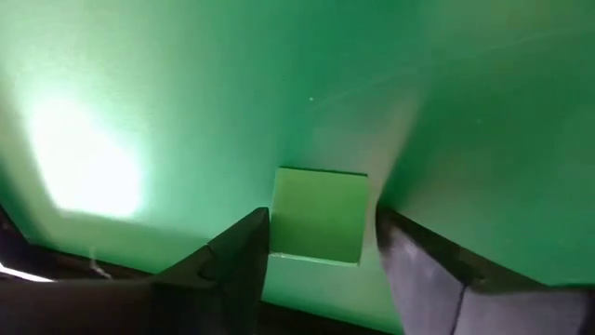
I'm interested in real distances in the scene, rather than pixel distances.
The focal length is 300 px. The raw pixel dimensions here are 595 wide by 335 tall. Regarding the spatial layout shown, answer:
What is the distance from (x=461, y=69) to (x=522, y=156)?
31 millimetres

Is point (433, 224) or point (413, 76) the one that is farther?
point (433, 224)

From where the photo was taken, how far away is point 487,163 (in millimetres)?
83

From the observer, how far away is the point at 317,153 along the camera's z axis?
93mm

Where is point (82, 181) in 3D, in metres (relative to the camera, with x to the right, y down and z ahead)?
(-0.094, 0.005, 0.129)

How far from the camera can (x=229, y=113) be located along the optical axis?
3.61 inches

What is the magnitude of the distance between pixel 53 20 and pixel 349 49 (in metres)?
0.085

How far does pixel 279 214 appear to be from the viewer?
9.6 centimetres

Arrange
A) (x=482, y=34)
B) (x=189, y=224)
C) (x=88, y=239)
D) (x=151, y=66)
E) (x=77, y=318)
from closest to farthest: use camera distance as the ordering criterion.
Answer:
(x=77, y=318) < (x=482, y=34) < (x=151, y=66) < (x=189, y=224) < (x=88, y=239)

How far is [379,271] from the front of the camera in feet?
0.401

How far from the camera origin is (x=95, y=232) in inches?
5.99

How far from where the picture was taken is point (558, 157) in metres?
0.078

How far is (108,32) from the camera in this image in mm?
84

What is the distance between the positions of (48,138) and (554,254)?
0.187 m

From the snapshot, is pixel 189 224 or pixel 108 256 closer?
pixel 189 224

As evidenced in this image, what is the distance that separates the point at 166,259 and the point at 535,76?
0.163 metres

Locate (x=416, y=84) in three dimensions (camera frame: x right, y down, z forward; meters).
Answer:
(0.029, -0.021, 0.075)
